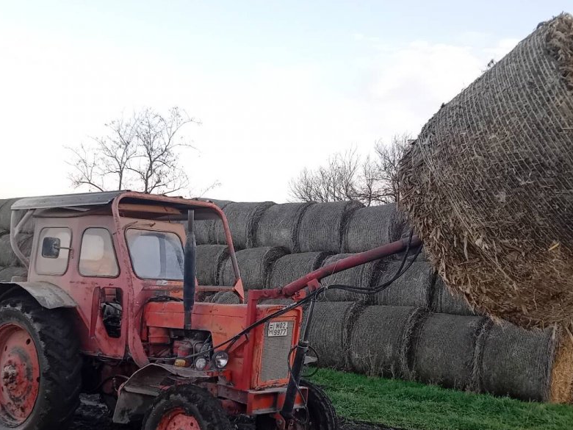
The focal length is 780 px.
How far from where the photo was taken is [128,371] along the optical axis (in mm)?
6995

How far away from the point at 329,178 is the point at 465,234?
3707cm

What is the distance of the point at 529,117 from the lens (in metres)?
4.65

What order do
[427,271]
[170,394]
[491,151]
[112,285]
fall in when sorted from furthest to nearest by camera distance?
1. [427,271]
2. [112,285]
3. [170,394]
4. [491,151]

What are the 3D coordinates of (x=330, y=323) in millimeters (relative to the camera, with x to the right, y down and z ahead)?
(734, 1784, 12791)

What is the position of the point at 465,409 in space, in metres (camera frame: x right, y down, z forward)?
(2.35, 2.55, 10.05)

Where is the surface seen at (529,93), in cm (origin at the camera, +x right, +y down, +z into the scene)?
(146, -73, 472)

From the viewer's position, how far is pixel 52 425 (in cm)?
669

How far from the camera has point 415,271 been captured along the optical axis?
41.7 feet

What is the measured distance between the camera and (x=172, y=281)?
282 inches

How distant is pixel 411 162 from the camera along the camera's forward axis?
5225 millimetres

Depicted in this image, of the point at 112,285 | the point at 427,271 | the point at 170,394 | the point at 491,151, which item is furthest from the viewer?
the point at 427,271

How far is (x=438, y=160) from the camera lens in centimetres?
499

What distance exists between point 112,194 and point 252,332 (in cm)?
181

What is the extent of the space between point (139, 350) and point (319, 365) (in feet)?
22.5

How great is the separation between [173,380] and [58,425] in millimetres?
1297

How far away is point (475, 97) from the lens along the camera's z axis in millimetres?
5061

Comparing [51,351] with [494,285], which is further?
[51,351]

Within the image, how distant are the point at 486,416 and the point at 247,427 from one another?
340 cm

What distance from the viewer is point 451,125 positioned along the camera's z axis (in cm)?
506

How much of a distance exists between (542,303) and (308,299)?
185 cm

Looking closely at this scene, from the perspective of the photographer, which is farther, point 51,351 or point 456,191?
point 51,351

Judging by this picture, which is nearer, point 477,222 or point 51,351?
point 477,222
